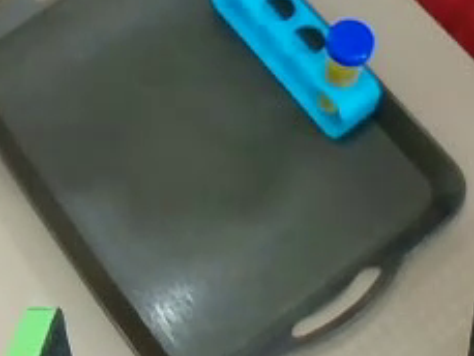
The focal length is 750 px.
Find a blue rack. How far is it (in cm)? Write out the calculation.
Pixel: (270, 17)
Opposite edges: (268, 65), (320, 18)
Size in the image = sqrt((320 - 268)^2 + (65 - 18)^2) = 70 px
True size ≈ 6.0 cm
Distance from the camera = focal length * true size / size in the image = 750 * 6.0 / 70 = 64.3 cm
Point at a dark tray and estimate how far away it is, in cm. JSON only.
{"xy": [214, 220], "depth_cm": 58.7}
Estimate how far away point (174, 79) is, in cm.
63.8
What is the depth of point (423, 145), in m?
0.595
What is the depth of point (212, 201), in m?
0.594
